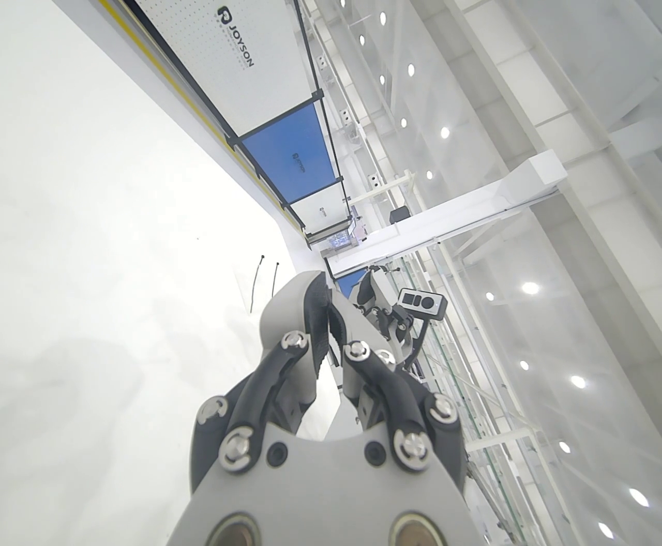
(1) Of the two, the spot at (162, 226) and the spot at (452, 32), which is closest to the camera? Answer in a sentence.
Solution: In the depth comparison of the spot at (162, 226) and the spot at (452, 32), the closer one is the spot at (162, 226).
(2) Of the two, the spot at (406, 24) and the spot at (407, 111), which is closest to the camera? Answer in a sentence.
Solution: In the depth comparison of the spot at (406, 24) and the spot at (407, 111), the closer one is the spot at (406, 24).
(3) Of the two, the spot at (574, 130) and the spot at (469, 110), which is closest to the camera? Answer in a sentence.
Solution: In the depth comparison of the spot at (574, 130) and the spot at (469, 110), the closer one is the spot at (574, 130).
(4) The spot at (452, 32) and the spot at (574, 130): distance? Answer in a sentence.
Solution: The actual distance between the spot at (452, 32) and the spot at (574, 130) is close to 2.03 meters.
